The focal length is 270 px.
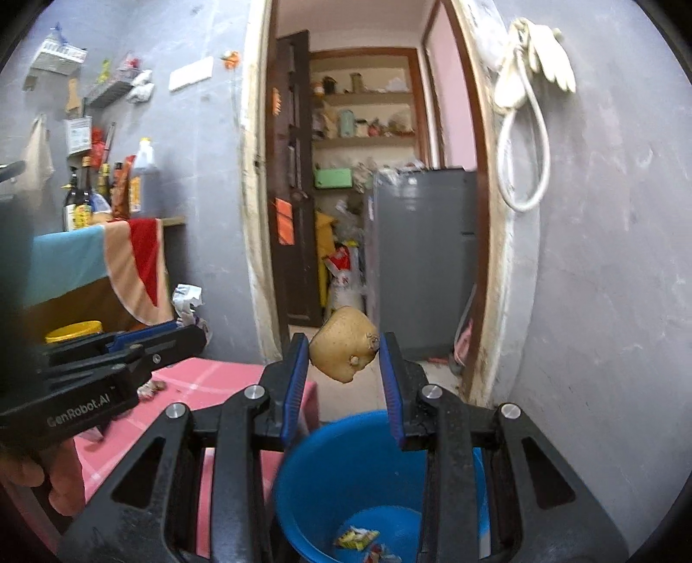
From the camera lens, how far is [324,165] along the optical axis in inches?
73.70

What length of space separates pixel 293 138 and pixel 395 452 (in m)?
1.566

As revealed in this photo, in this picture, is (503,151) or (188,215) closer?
(503,151)

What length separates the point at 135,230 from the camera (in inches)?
19.24

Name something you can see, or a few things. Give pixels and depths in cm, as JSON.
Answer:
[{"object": "tan potato", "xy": [344, 349], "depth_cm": 11.9}, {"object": "blue bucket", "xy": [346, 477], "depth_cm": 35.4}]

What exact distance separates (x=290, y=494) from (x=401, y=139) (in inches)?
81.29

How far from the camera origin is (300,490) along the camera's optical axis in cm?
26.1

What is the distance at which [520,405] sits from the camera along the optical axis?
2.151 feet

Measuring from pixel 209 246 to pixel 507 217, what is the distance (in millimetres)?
867

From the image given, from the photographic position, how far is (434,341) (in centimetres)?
113.8

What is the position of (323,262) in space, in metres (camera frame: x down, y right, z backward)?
(-0.082, -0.109, -1.657)

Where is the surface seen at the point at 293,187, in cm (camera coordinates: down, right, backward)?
(-50.9, -27.9, -146.6)

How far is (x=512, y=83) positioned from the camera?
420mm

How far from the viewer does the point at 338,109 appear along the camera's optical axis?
177.8 cm

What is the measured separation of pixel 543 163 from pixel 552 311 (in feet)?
1.299

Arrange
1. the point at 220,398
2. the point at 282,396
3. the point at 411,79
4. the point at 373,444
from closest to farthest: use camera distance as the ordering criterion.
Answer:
the point at 282,396 < the point at 220,398 < the point at 373,444 < the point at 411,79

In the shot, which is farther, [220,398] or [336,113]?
[336,113]

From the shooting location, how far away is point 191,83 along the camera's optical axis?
1.951ft
